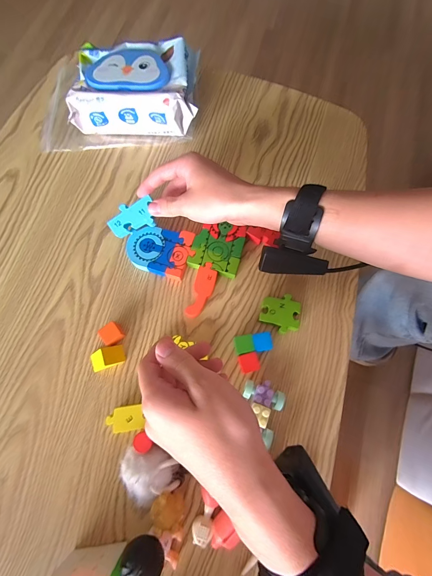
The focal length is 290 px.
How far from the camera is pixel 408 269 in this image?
0.866ft

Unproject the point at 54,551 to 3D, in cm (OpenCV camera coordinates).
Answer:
(-16.3, 26.5, 28.8)

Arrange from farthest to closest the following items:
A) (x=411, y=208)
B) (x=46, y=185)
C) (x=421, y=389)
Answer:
(x=421, y=389) > (x=46, y=185) > (x=411, y=208)

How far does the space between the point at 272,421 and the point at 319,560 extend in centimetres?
16.0

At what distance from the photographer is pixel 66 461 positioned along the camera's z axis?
1.019ft

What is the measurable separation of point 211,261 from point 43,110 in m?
0.364

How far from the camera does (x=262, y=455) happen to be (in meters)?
0.181

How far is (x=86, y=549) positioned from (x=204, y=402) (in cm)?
23.5

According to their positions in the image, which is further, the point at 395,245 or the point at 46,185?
the point at 46,185

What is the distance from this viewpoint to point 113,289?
36.6 centimetres

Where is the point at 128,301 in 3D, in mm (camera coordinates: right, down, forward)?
(-110, 18, 360)

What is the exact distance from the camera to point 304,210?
0.878ft

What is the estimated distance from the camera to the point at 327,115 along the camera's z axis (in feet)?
1.449

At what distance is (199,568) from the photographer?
28.1 cm

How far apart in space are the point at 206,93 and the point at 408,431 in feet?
2.567

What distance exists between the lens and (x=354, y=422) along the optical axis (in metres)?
0.726

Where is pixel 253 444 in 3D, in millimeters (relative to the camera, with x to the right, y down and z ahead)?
(24, 99, 182)

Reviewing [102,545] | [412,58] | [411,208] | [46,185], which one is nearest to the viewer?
[411,208]

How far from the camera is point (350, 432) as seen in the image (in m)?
0.718

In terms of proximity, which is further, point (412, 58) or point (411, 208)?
point (412, 58)

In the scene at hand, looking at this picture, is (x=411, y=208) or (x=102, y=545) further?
(x=102, y=545)

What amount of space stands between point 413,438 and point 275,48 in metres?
1.450

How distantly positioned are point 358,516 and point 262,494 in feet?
2.139
